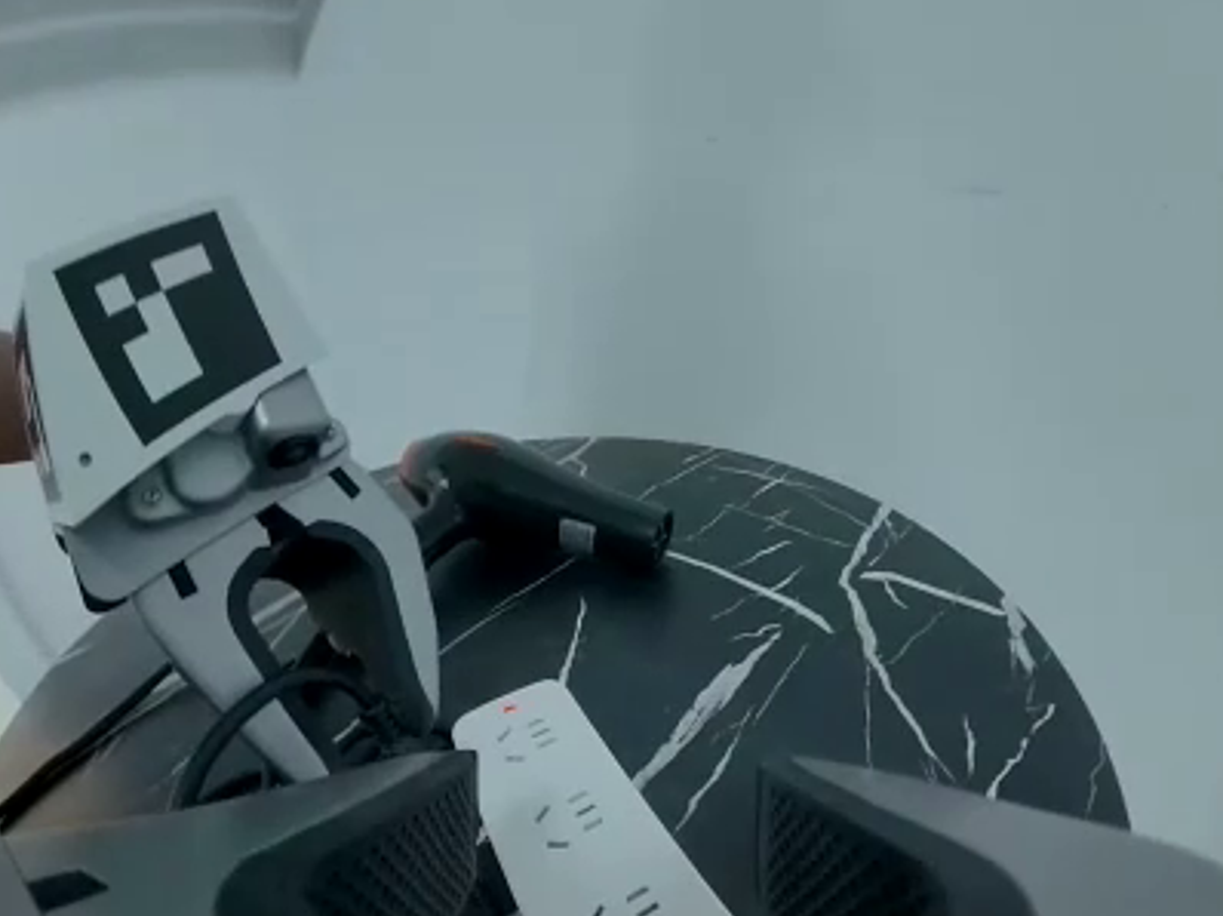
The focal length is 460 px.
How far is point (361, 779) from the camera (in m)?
0.07
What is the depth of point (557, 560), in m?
0.35
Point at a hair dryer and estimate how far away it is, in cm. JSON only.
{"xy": [480, 487], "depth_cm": 33.2}
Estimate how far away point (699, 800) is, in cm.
17.8
